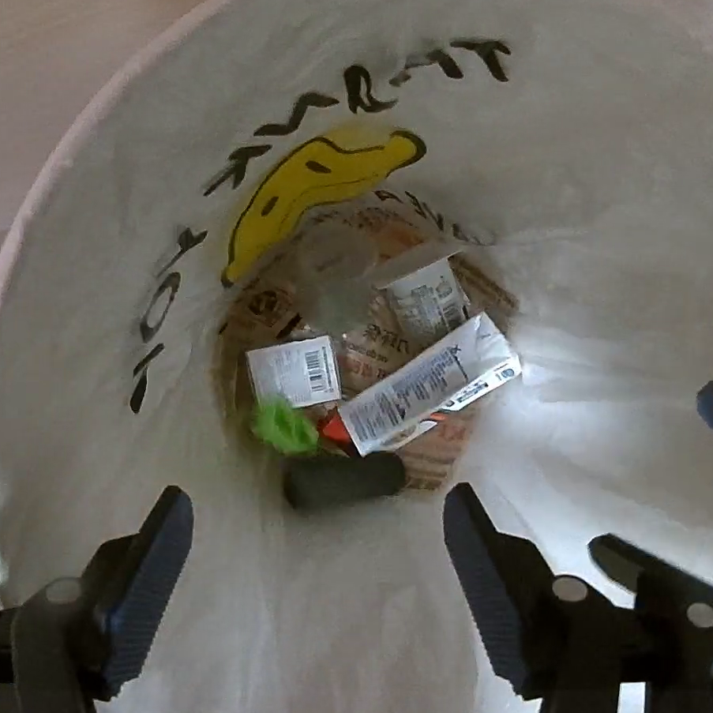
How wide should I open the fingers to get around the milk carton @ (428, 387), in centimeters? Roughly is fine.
around 4 cm
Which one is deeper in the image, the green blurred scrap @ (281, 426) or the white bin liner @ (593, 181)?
the green blurred scrap
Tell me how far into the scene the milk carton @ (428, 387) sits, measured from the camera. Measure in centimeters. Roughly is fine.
around 30 cm
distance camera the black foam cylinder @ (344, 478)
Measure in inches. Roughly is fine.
around 12 in
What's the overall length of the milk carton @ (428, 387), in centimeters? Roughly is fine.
around 12 cm
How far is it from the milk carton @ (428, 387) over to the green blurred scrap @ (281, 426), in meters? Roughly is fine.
around 0.10 m
